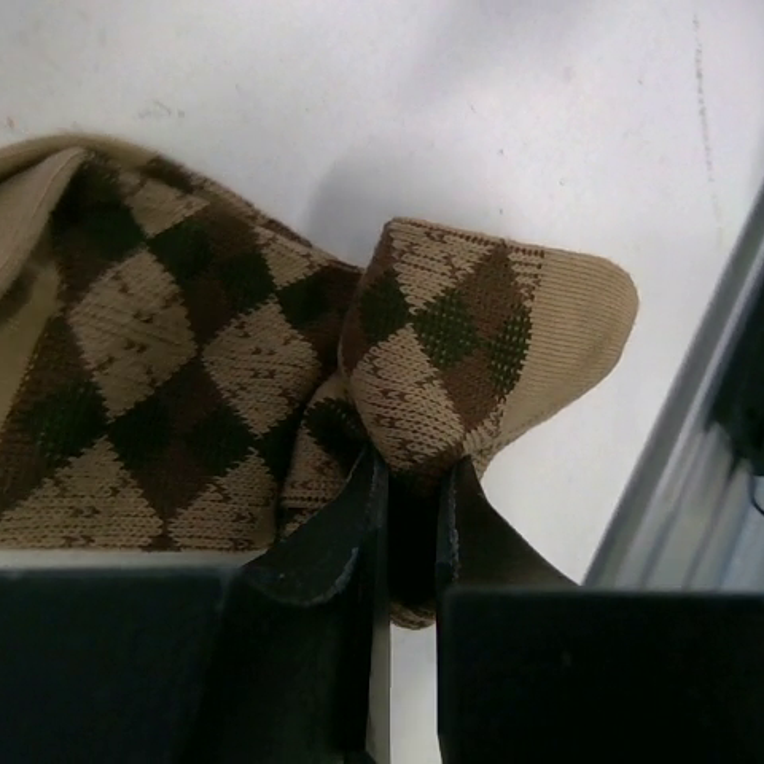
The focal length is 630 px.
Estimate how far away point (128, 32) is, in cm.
13.5
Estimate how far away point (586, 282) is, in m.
0.135
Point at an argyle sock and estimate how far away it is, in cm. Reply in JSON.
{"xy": [153, 357], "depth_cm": 12.9}
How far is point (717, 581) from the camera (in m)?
0.278
